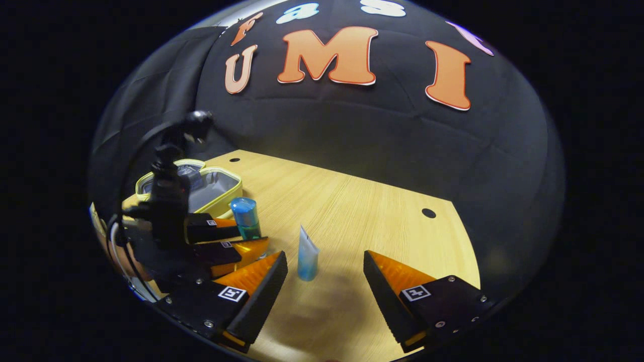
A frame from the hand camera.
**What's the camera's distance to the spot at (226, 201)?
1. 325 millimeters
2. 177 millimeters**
1. 325 millimeters

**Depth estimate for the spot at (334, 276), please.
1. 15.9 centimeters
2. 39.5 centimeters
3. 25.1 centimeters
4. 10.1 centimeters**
3. 25.1 centimeters

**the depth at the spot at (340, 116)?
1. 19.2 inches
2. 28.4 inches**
1. 19.2 inches

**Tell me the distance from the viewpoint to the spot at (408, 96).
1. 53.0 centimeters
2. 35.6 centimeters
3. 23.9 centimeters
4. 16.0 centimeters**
2. 35.6 centimeters

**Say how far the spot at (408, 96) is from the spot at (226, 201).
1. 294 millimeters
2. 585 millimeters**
2. 585 millimeters

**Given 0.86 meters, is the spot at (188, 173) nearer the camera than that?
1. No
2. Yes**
2. Yes

